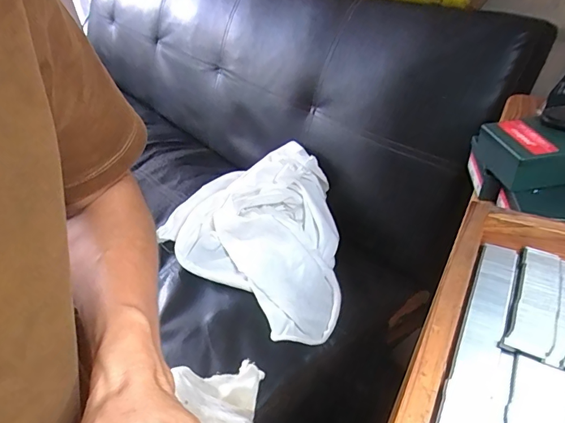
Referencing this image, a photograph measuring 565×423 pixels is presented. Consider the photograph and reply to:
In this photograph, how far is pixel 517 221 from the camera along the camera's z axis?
0.852ft

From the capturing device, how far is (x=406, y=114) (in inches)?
30.47

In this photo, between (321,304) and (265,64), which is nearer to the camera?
(321,304)

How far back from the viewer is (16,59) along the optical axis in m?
0.233

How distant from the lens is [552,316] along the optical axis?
22.3 cm

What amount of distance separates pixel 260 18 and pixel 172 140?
0.525m

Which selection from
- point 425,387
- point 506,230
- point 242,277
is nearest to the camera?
point 425,387

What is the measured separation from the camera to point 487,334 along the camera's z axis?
0.727 feet

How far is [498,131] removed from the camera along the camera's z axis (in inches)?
14.12

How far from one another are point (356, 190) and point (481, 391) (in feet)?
2.444

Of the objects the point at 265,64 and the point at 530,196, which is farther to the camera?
the point at 265,64

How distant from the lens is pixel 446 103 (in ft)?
2.387

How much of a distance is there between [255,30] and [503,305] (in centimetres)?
99.5

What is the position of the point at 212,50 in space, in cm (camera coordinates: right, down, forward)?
(-20.1, -46.1, 124.9)

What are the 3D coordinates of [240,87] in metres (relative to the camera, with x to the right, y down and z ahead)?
(-0.109, -0.322, 1.134)

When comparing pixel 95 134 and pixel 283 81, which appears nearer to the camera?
pixel 95 134

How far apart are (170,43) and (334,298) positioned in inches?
42.66

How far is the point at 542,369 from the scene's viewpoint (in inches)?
8.01

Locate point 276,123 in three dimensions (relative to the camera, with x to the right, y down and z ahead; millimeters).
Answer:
(-13, -208, 1034)

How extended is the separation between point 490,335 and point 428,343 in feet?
0.155

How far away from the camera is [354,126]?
0.852 m

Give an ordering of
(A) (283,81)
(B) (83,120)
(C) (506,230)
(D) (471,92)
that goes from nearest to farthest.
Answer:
1. (C) (506,230)
2. (B) (83,120)
3. (D) (471,92)
4. (A) (283,81)

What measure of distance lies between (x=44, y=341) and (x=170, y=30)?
1365 mm
